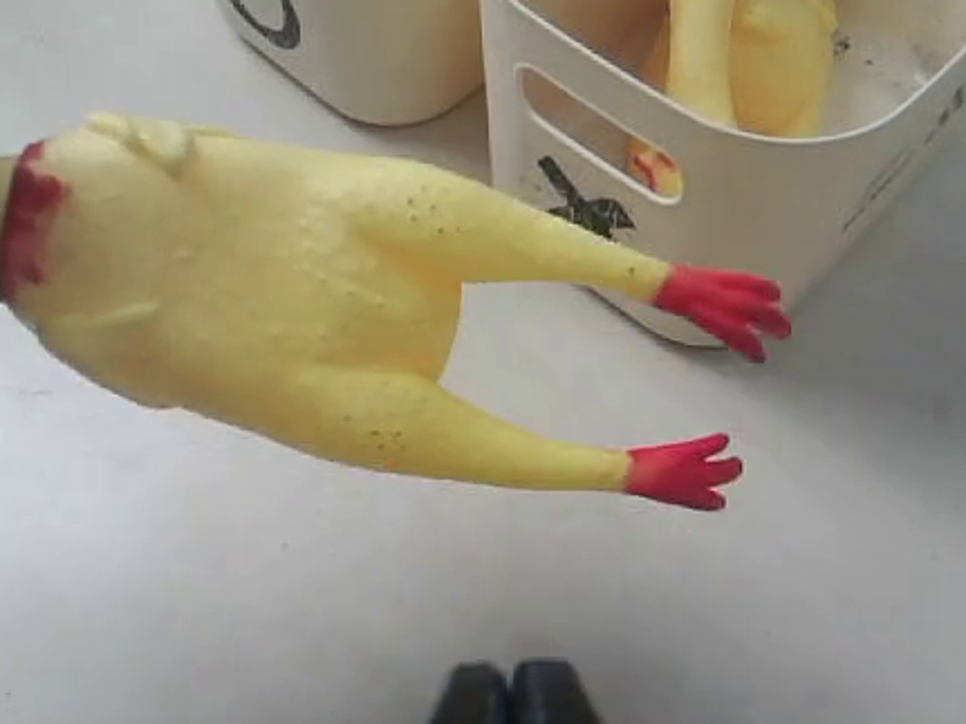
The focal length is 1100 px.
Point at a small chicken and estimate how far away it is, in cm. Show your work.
Location: (267, 288)
Edges: (284, 442), (368, 158)
Apparent size = sqrt((368 - 284)^2 + (442 - 158)^2) = 296 px
Real size: about 6.1 cm
Distance = focal length * real size / apparent size = 1100 * 6.1 / 296 = 22.7 cm
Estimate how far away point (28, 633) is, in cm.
42.7
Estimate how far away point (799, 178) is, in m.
0.374
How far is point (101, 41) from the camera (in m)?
0.578
